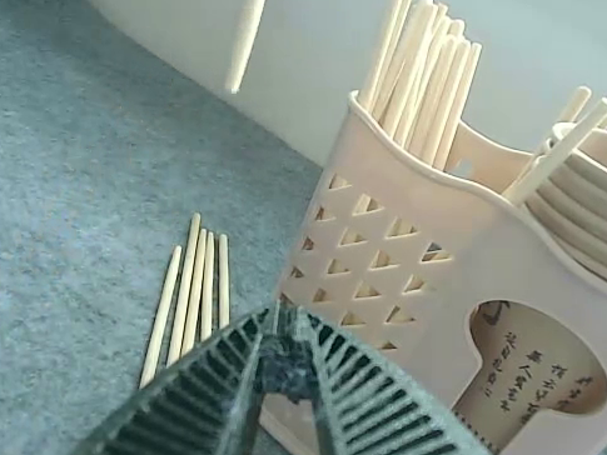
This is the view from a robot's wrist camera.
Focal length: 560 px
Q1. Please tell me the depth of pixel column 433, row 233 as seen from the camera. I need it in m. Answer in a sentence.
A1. Pixel column 433, row 233 has a depth from the camera of 0.197m.

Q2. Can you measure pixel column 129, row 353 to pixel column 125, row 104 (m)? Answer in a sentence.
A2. Pixel column 129, row 353 and pixel column 125, row 104 sit about 0.285m from each other.

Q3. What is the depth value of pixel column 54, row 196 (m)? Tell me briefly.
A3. Pixel column 54, row 196 appears at a camera distance of 0.355m.

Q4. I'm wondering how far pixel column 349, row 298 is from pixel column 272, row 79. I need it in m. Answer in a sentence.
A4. The distance of pixel column 272, row 79 from pixel column 349, row 298 is about 0.373m.

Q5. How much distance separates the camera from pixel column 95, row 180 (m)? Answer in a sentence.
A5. Along the camera's viewing axis, pixel column 95, row 180 is 0.386m out.

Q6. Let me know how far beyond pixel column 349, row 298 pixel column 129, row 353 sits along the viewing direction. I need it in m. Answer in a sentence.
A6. The depth of pixel column 129, row 353 minus the depth of pixel column 349, row 298 comes out to 0.051m.

